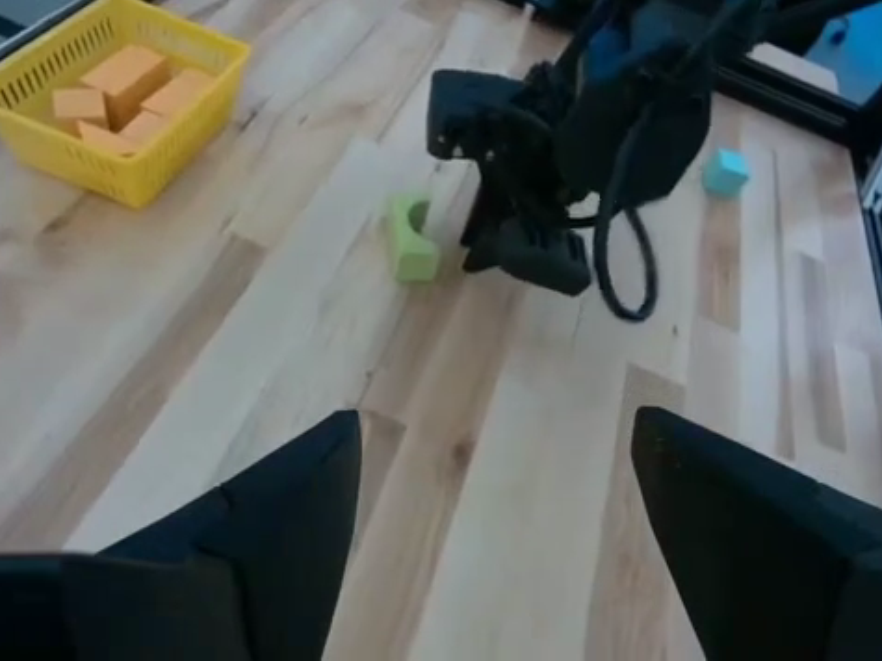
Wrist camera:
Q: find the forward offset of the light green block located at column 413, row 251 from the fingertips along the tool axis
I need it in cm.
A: Looks like 31.3 cm.
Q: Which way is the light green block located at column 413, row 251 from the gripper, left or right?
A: For the light green block located at column 413, row 251, it's left.
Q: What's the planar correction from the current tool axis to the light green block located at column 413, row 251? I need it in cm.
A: To line the gripper up with the light green block located at column 413, row 251 in its own frame, it should move 3.1 cm to the left and 3.4 cm down.
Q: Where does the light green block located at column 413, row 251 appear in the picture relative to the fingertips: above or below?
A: The light green block located at column 413, row 251 appears above the fingertips in the picture.
